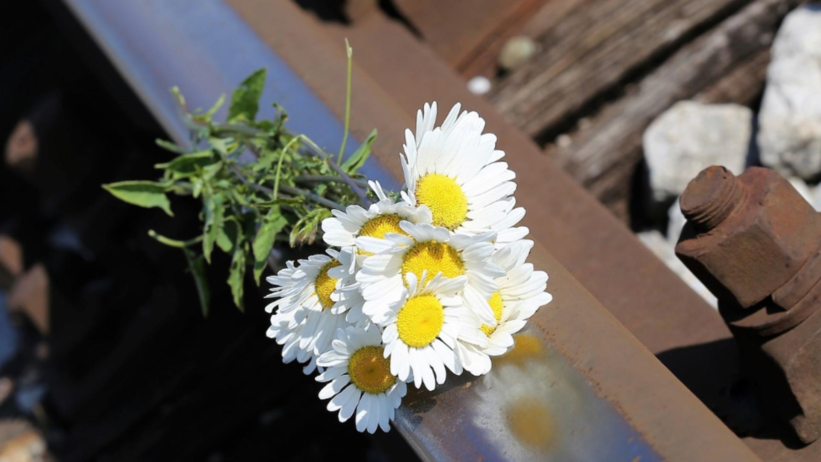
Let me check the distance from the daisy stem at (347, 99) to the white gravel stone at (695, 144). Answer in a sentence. It's about 230 mm.
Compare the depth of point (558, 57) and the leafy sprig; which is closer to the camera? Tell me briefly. Closer: the leafy sprig
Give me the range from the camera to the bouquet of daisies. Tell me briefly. Close to 375 mm.
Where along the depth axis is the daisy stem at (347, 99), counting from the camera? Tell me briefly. Somewhere near 499 mm.
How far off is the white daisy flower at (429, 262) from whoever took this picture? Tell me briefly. Roughly 387 mm.
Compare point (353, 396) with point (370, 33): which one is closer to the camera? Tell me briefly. Point (353, 396), I think.
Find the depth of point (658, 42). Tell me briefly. 656 mm from the camera.
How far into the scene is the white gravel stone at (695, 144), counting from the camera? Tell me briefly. 633 mm.
